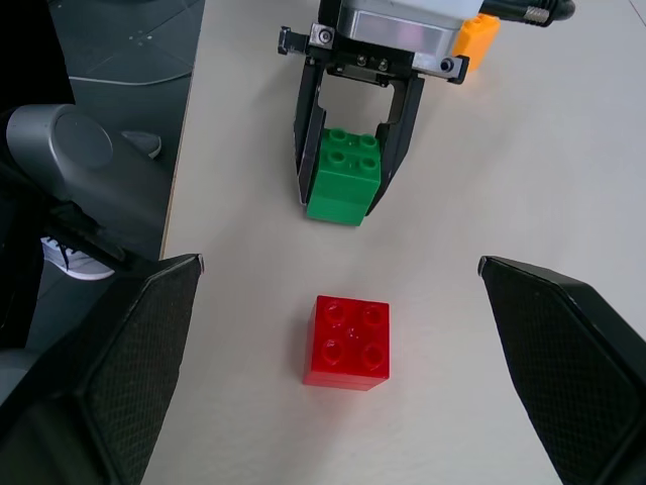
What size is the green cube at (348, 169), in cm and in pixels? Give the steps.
True span ≈ 4.5 cm
Edges: (337, 222), (356, 135)
Span in pixels = √((356 − 337)² + (222 − 135)²) = 89 px
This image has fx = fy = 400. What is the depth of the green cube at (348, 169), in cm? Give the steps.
Distance from the camera = focal length × true span / span in pixels = 400 × 4.5 / 89 = 20.2 cm
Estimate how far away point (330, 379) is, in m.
0.162
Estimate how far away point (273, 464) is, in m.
0.164
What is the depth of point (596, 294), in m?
0.069
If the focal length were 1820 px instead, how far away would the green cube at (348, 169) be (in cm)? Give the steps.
Distance from the camera = focal length × true span / span in pixels = 1820 × 4.5 / 89 = 92.0 cm
